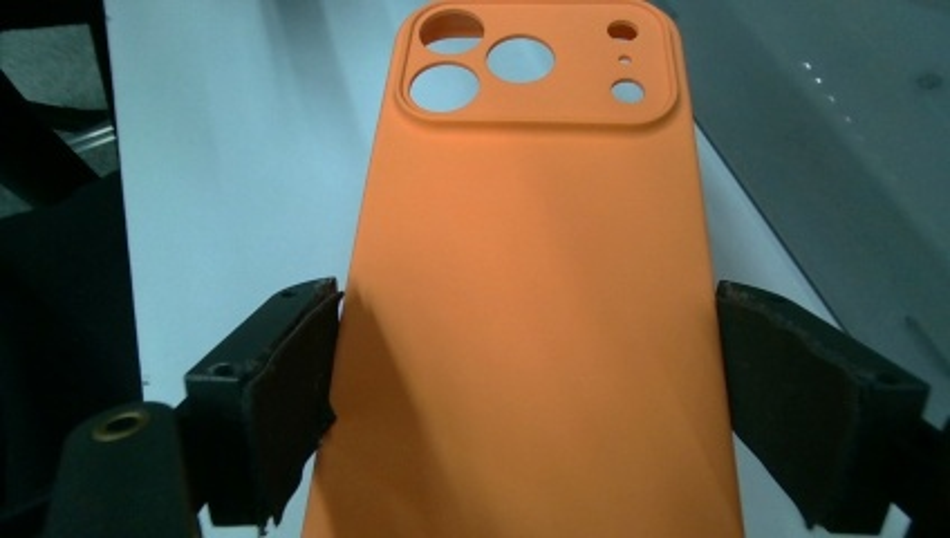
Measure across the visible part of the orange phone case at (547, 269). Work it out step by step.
Real size ~ 6.4 cm
Opposite edges: (350, 269), (709, 269)
Apparent size = 709 - 350 = 359 px
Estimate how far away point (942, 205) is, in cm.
16.2
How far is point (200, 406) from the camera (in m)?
0.057
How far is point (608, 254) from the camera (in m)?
0.087
